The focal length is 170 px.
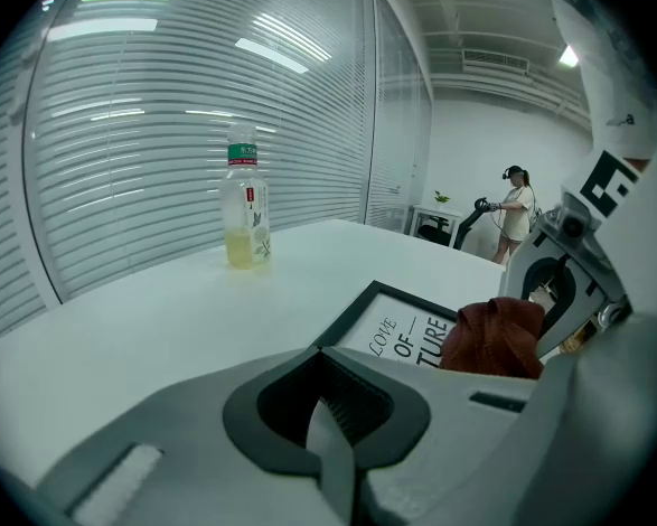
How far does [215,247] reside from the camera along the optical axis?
322 millimetres

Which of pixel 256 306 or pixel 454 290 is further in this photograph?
pixel 454 290

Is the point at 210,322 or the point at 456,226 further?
the point at 456,226

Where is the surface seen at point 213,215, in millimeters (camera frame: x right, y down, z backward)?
(-242, -102, -309)

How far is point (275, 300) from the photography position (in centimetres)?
18.4

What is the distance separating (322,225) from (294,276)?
0.333m

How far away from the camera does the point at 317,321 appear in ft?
0.520

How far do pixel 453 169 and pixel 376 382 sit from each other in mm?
2987

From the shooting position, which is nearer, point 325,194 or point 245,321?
point 245,321

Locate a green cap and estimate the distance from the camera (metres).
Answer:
(242, 152), 0.185 metres

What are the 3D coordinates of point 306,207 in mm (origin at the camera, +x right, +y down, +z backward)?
(-70, -176, -518)

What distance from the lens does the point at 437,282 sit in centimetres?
23.8

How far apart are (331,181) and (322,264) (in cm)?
42.6

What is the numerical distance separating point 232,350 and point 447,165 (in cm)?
303.5

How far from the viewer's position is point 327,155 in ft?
1.696

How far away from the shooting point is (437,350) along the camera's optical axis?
12.6 centimetres

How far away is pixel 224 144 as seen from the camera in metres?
0.275

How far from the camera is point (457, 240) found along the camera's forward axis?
1681 millimetres
